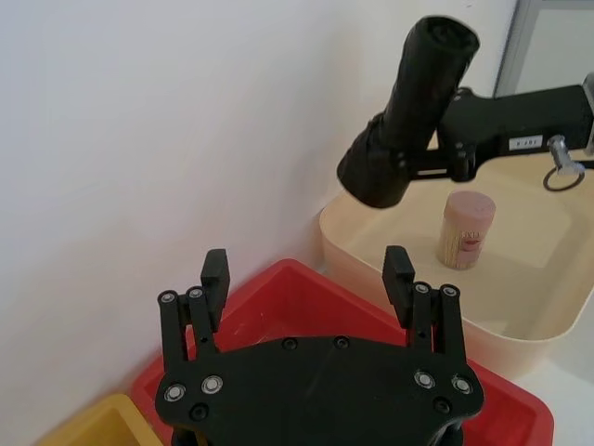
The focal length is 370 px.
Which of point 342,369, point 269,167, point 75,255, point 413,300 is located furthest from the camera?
point 269,167

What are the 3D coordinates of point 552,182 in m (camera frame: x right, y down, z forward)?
(0.369, -0.060, 0.520)

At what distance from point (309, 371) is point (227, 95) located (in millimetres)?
210

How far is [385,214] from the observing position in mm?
522

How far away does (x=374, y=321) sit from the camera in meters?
0.30

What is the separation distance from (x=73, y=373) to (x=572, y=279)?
19.43 inches

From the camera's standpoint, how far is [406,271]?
14.9 cm

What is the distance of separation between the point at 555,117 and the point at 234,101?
21.1 centimetres

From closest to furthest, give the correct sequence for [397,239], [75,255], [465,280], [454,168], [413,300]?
[413,300]
[75,255]
[454,168]
[465,280]
[397,239]

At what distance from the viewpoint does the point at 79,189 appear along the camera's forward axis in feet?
0.66

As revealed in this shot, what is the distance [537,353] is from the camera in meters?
0.29

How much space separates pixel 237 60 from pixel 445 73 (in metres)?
0.14

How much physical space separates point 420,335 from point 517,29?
0.77 meters

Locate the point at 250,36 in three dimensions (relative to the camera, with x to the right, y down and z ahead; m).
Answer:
(-0.032, -0.129, 0.249)

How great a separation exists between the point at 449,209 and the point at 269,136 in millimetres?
227

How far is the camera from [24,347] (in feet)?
0.69

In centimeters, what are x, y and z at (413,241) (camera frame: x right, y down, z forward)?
(15.7, 2.2, 48.8)

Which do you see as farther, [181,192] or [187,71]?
[181,192]

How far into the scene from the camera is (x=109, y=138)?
0.664ft

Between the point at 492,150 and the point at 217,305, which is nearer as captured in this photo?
the point at 217,305

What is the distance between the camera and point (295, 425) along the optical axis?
83mm

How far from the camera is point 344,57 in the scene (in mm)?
341

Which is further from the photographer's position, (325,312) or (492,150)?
(325,312)
